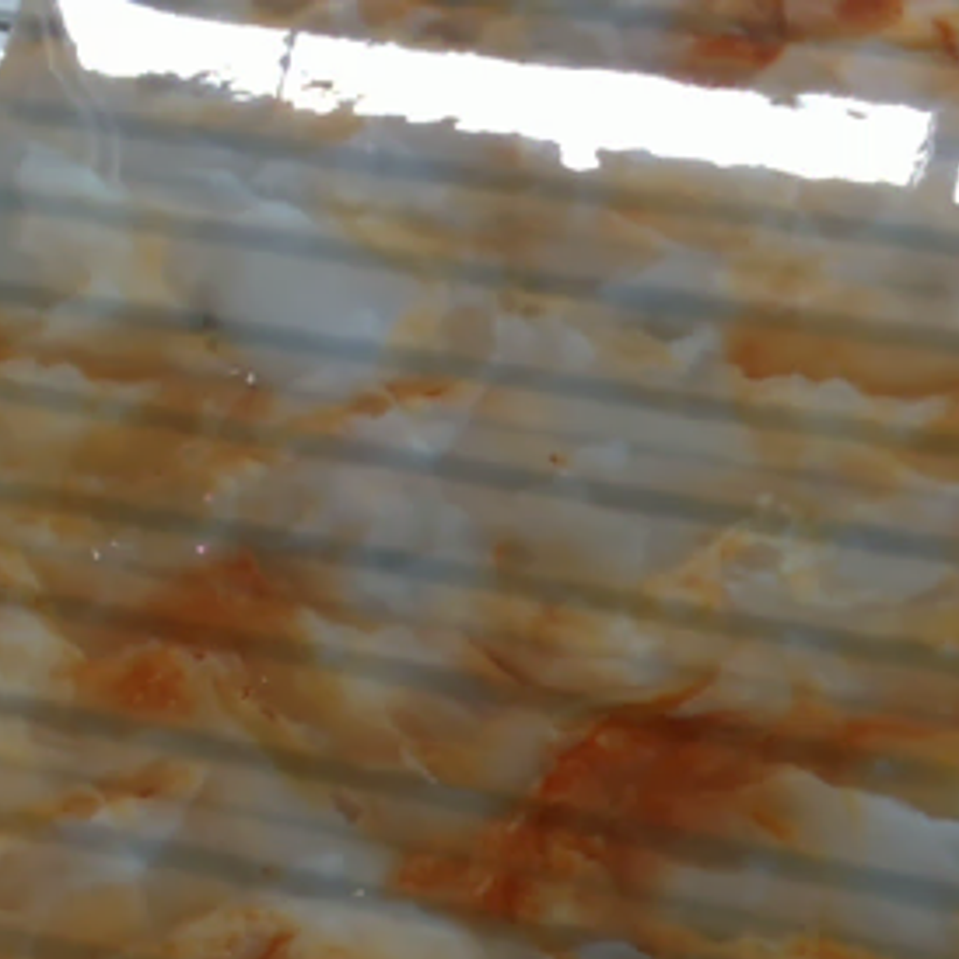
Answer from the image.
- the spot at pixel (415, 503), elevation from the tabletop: 0.000 m
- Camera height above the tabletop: 0.540 m
